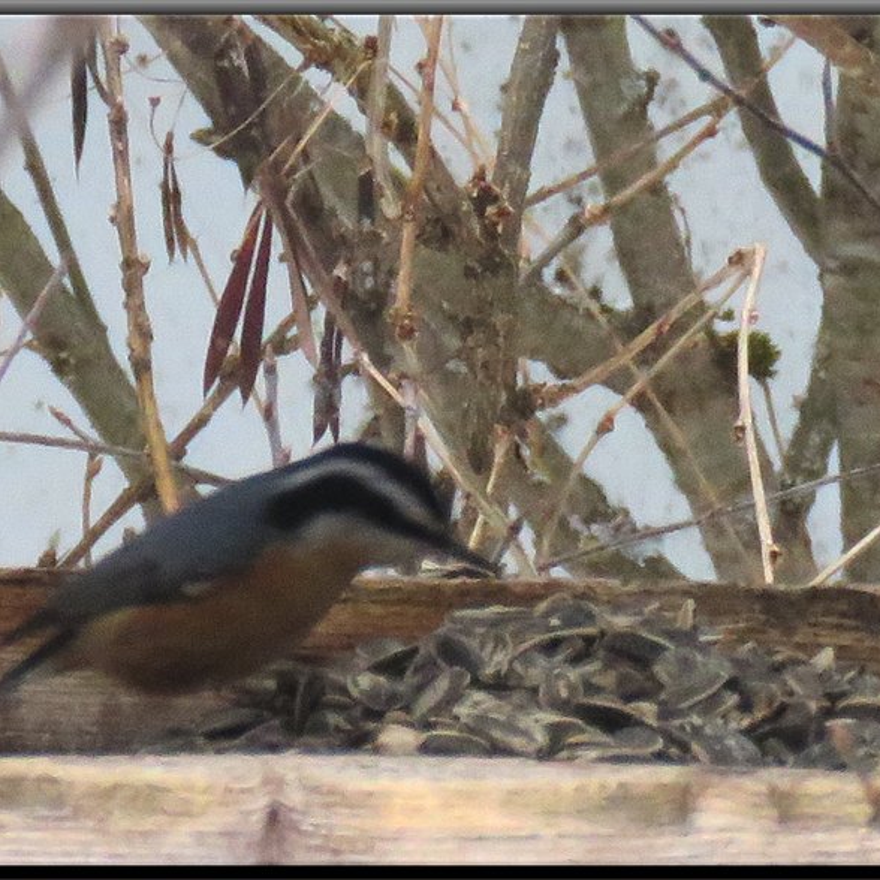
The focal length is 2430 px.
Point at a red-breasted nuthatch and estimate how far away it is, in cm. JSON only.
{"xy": [240, 573], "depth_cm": 55.3}
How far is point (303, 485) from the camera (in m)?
0.553
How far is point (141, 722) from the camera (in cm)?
57.7
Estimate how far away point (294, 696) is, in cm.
56.8
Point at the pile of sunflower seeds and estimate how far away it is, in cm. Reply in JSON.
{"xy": [609, 702], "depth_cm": 55.4}
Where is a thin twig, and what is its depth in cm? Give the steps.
Position in the image: (135, 277)
Endpoints: (108, 35), (166, 511)
Apparent size = sqrt((166 - 108)^2 + (511 - 35)^2) = 480 px
True size ≈ 12.9 cm
Depth = focal length * true size / apparent size = 2430 * 12.9 / 480 = 65.3 cm
